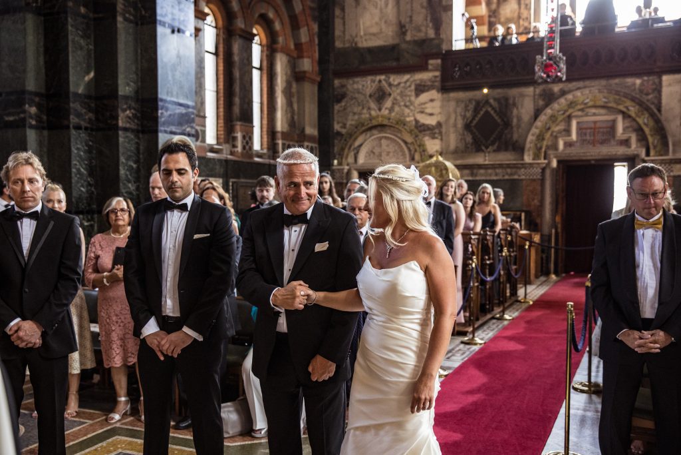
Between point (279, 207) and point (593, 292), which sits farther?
point (593, 292)

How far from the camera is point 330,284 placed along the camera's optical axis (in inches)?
112

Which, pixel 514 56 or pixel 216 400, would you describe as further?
pixel 514 56

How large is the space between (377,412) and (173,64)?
5.45 m

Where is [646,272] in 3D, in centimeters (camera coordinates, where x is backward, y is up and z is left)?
(-347, -25, -173)

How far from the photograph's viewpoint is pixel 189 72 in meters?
7.12

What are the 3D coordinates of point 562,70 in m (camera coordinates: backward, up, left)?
(-11.86, 3.02, -4.30)

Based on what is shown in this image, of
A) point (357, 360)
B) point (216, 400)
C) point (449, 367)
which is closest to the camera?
point (357, 360)

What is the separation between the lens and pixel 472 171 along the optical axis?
14.6 m

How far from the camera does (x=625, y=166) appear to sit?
14148 millimetres

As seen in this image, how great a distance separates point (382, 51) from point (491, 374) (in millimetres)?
11124

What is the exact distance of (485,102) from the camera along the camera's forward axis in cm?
1438

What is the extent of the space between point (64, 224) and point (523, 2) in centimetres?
1889

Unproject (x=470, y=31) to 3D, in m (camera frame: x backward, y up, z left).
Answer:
(-17.53, 5.58, -3.71)

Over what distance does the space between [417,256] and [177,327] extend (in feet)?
4.64

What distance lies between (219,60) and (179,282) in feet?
34.0

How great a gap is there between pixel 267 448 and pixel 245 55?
10.5 meters

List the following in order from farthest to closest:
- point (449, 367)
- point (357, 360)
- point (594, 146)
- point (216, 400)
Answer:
point (594, 146)
point (449, 367)
point (216, 400)
point (357, 360)

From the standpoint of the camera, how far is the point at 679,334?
3.31m

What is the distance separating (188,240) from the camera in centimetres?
321

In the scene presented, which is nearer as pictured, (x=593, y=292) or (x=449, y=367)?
(x=593, y=292)

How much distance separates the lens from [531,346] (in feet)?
23.2

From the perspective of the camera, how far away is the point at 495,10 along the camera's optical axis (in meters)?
19.7
